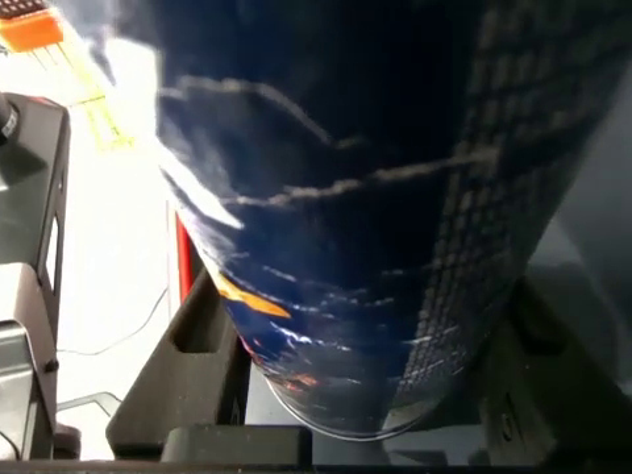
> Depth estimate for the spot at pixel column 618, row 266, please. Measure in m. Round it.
approx. 0.17 metres
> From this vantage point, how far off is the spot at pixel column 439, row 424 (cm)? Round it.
approx. 15 centimetres
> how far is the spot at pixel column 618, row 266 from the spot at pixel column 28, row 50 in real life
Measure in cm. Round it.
approx. 75 centimetres
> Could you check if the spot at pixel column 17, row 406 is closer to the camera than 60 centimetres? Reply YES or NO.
YES
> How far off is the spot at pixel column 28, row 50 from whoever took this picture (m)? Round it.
approx. 0.62 metres
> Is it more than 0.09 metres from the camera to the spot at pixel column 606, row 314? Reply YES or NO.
YES
